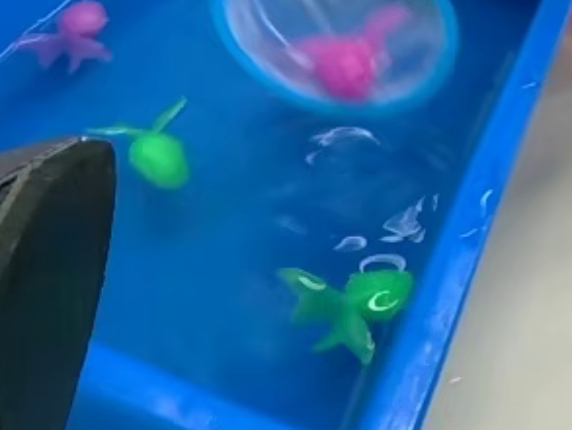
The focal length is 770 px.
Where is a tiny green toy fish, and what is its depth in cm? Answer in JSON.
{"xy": [375, 294], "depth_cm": 22.4}
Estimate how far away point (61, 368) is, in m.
0.075
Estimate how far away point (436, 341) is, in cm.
15.8
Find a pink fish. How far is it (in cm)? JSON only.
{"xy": [84, 18], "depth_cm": 28.9}
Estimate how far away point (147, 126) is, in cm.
26.8
